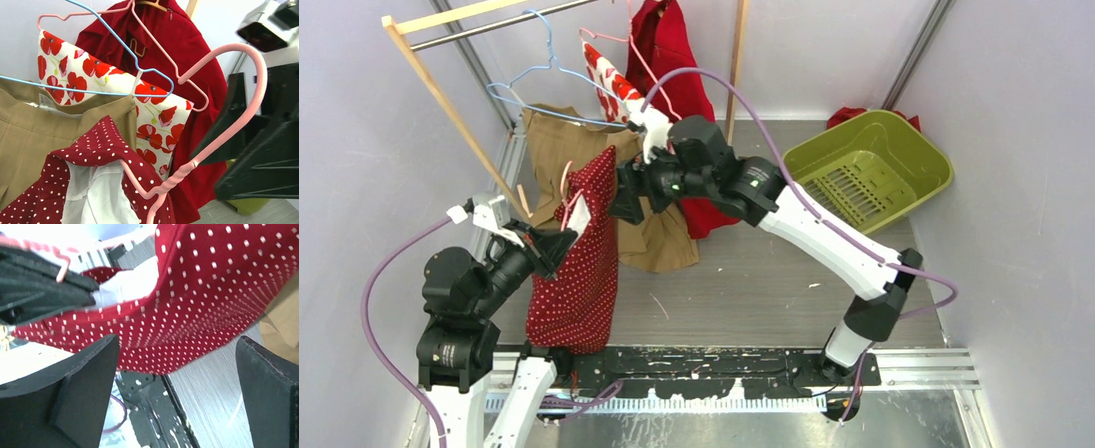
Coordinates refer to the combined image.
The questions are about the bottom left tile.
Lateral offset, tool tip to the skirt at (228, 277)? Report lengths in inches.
right 1.7 in
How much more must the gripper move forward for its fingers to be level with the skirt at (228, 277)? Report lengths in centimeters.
roughly 7.3 cm
